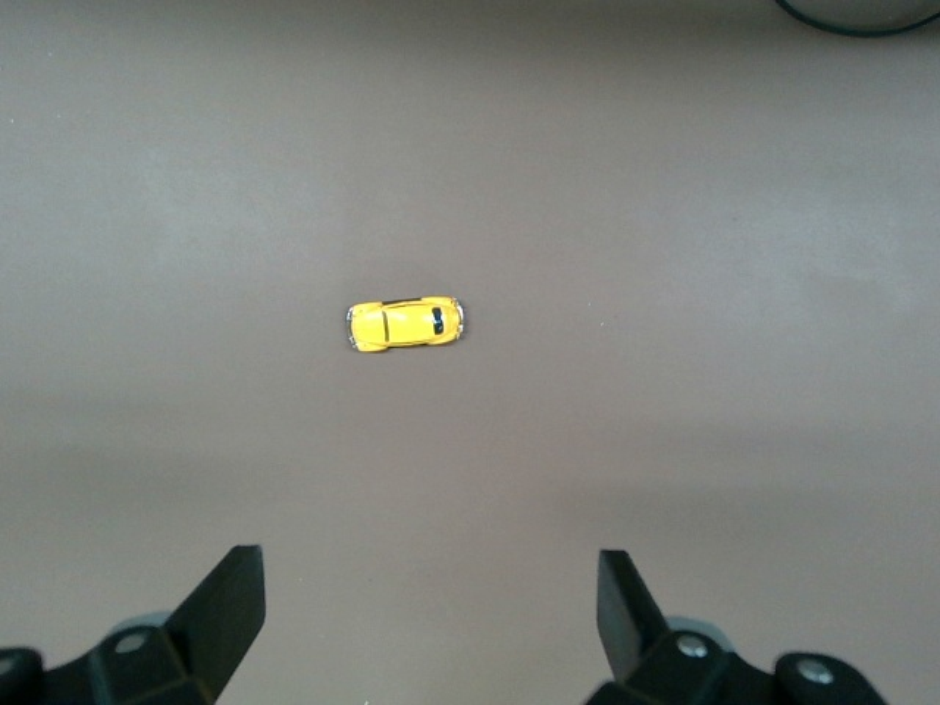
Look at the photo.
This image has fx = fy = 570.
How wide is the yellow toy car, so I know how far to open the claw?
4.3 centimetres
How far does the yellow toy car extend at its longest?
11.0 centimetres
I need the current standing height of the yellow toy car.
3.1 centimetres
